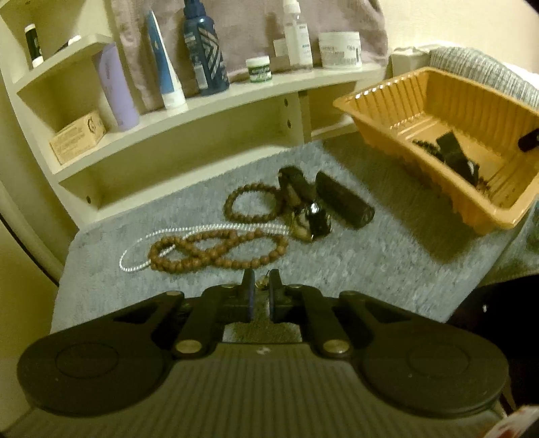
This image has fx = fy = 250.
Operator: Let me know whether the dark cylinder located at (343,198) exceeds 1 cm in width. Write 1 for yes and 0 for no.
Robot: 1
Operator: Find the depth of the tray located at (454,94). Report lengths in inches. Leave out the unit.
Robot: 10.1
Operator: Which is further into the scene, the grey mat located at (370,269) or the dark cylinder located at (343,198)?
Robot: dark cylinder
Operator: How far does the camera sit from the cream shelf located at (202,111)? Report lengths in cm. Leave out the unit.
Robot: 25.2
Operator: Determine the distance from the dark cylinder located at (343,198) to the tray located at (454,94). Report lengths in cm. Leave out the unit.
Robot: 27.0
